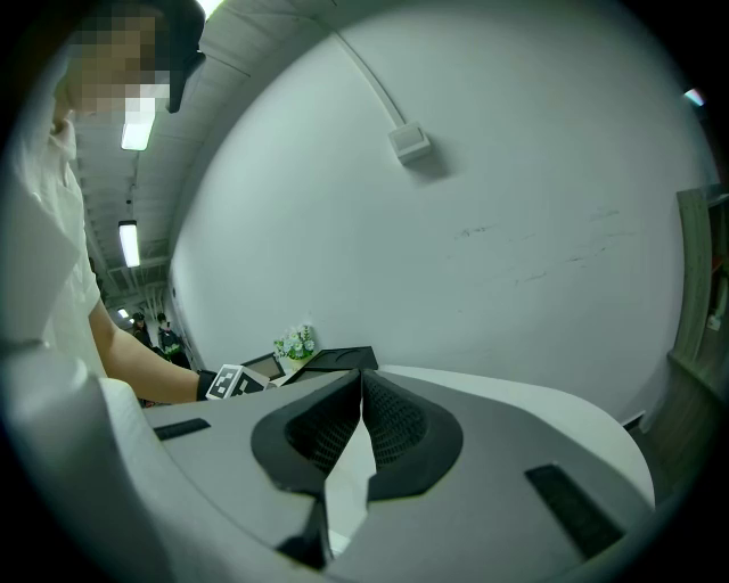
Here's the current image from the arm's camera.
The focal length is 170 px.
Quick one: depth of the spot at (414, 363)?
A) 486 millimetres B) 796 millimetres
A) 486 millimetres
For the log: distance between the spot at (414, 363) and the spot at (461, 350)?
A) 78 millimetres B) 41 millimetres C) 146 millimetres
C) 146 millimetres
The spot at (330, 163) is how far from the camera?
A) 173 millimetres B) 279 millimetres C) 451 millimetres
C) 451 millimetres
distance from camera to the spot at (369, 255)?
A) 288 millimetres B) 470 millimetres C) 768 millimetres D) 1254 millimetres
B) 470 millimetres
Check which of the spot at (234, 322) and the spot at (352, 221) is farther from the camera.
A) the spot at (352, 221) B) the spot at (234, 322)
B) the spot at (234, 322)
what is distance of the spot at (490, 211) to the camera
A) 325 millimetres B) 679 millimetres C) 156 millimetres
A) 325 millimetres
